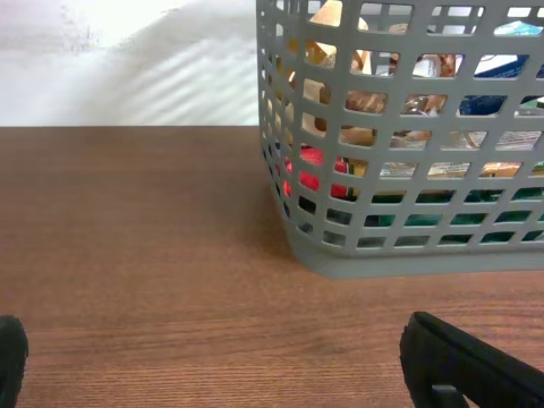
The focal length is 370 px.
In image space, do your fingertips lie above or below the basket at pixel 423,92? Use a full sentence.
The fingertips appear below the basket at pixel 423,92 in the frame.

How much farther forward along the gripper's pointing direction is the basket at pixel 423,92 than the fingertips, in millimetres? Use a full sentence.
Along the tool axis, the basket at pixel 423,92 sits beyond the tool tip by 143mm.

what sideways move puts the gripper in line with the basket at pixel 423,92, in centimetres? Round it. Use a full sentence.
Compared with the fingertips, the basket at pixel 423,92 sits off to the side by 11cm to the right.

